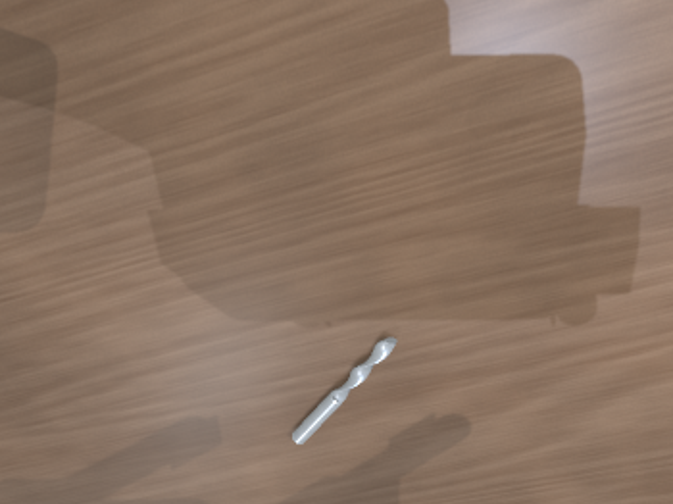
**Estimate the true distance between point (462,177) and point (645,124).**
55 mm

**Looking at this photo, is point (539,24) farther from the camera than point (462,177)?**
No

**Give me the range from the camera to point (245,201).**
194 mm

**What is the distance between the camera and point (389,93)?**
170 mm

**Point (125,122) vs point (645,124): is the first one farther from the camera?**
Yes

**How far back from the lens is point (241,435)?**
248 mm

